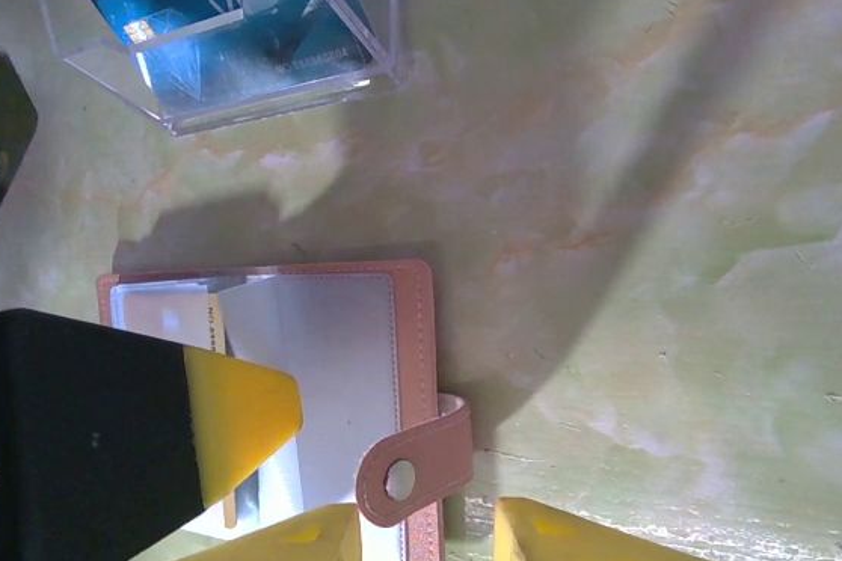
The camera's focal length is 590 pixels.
Q1. If the image were flipped horizontally, which would be further left, the strap at <412, 472> or the blue card at <216, 5>?
A1. The strap

Q2. Compared with the spot now at the image centre, does the blue card at <216, 5> slip out of the picture later or earlier when the camera turns right?
A2. Earlier

Q3. If detections are sorted by top-left-origin y in descending order, which comes first, the blue card at <216, 5> or the strap at <412, 472>?
A3. The strap

